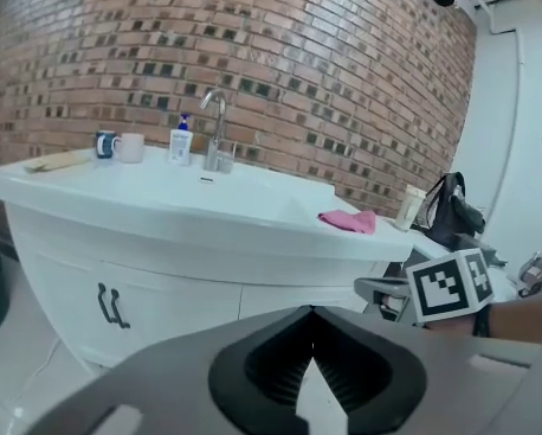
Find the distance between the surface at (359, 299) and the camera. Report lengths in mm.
401
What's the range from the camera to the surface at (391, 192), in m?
0.83
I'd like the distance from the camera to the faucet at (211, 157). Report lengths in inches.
24
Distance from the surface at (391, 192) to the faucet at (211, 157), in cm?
89
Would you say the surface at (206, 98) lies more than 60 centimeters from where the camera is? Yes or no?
no
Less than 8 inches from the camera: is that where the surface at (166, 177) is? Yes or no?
no
